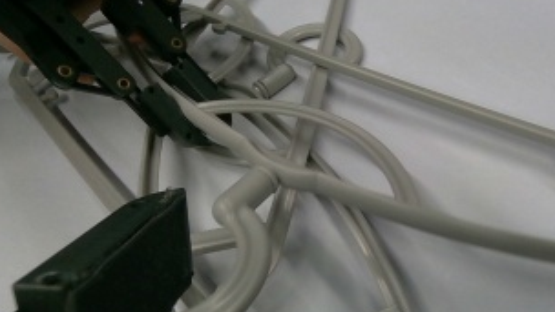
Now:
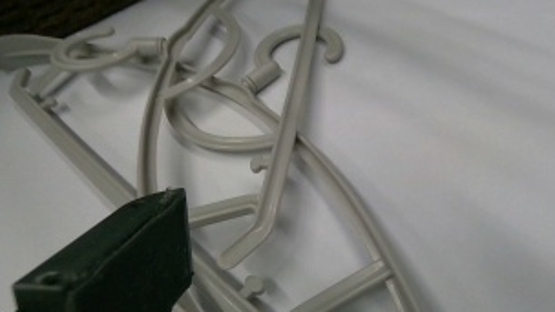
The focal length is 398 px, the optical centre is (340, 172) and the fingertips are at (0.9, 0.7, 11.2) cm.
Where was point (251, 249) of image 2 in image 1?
[258, 274]
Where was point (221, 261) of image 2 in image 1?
[225, 292]
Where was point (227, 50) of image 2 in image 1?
[241, 48]
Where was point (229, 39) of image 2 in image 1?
[243, 35]
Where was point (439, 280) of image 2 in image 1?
out of view
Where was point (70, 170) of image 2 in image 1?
[69, 171]
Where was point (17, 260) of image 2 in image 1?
[14, 267]
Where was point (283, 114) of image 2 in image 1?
[297, 126]
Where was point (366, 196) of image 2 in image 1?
[381, 229]
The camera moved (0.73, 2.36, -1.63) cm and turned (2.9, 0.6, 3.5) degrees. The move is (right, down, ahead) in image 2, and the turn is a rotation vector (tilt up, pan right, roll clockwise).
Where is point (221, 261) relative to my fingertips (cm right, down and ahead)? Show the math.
In image 1: (225, 292)
Lens distortion: small
Without the rotation = (225, 292) rotated by (-2.9, -0.6, -3.5) degrees = (227, 322)
Parallax in y = 322 − 261 = 61 px
Pixels from centre = 322 − 172 = 150 px
Depth = (focal length × move down − pixels from centre × move ahead) ÷ parallax = (398 × 2.36 − 150 × (-1.63)) ÷ 61 = (939.28 − (-244.5)) ÷ 61 = 1183.78 ÷ 61 = 19.4 cm
Right of the camera = (x − centre x) × depth ÷ focal length = (221 − 340) × 19.4 ÷ 398 = -5.8 cm
Down from the camera = (y − centre y) × depth ÷ focal length = (261 − 172) × 19.4 ÷ 398 = 4.3 cm
From the fingertips = (right, down, depth) − fingertips = (-5.8, 4.3, 19.4) − (0.9, 0.7, 11.2) = (-6.7, 3.6, 8.2) cm
Between the fingers? no
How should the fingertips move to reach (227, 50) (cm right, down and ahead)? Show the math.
In image 1: (241, 48)
Lens distortion: small
Without the rotation = (241, 48) rotated by (-2.9, -0.6, -3.5) degrees = (231, 76)
Parallax in y = 76 − 50 = 26 px
Pixels from centre = 76 − 172 = -96 px
Depth = (focal length × move down − pixels from centre × move ahead) ÷ parallax = (398 × 2.36 − (-96) × (-1.63)) ÷ 26 = (939.28 − 156.48) ÷ 26 = 782.8 ÷ 26 = 30.1 cm
Right of the camera = (x − centre x) × depth ÷ focal length = (227 − 340) × 30.1 ÷ 398 = -8.5 cm
Down from the camera = (y − centre y) × depth ÷ focal length = (50 − 172) × 30.1 ÷ 398 = -9.2 cm
From the fingertips = (right, down, depth) − fingertips = (-8.5, -9.2, 30.1) − (0.9, 0.7, 11.2) = (-9.4, -9.9, 18.9) cm
Between the fingers? no
